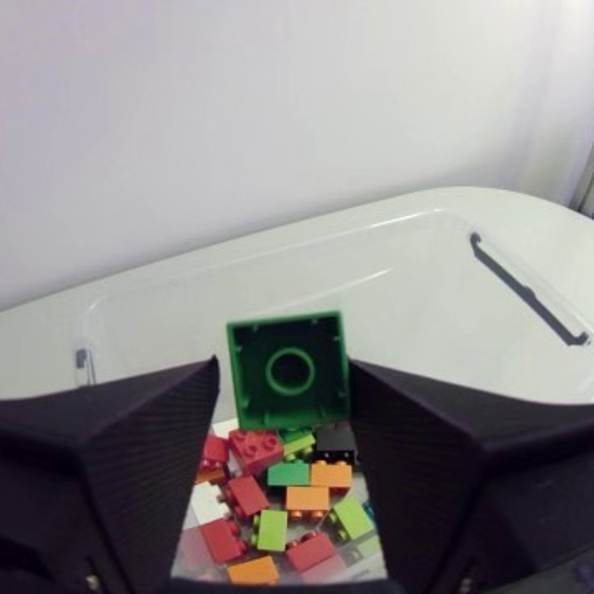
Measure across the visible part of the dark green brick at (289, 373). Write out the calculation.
Actual size ≈ 3.0 cm
Endpoints: (283, 319), (296, 428)
Apparent size = √((296 − 283)² + (428 − 319)²) = 110 px
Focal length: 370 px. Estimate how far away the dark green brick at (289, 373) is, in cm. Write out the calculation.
Distance = focal length × actual size ÷ apparent size = 370 × 3.0 ÷ 110 = 10.1 cm
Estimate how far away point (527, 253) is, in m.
0.537
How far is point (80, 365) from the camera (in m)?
0.162
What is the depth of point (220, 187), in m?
0.483
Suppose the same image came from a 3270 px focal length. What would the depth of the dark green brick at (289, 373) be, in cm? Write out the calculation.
Distance = focal length × actual size ÷ apparent size = 3270 × 3.0 ÷ 110 = 89.2 cm
